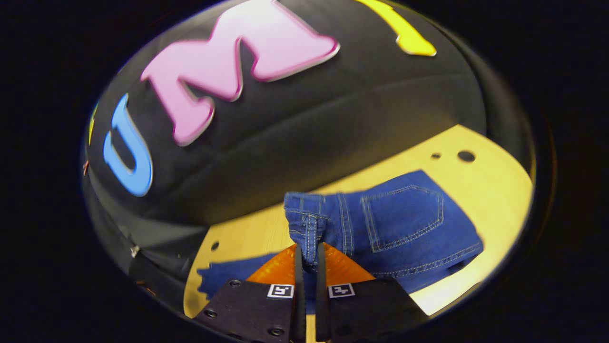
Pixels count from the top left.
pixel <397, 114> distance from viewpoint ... 0.26 metres.
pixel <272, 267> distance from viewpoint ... 0.09 metres.
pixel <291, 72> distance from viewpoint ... 0.19 metres.
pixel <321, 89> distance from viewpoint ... 0.22 metres.
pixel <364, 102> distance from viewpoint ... 0.24 metres.
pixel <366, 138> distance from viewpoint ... 0.30 metres.
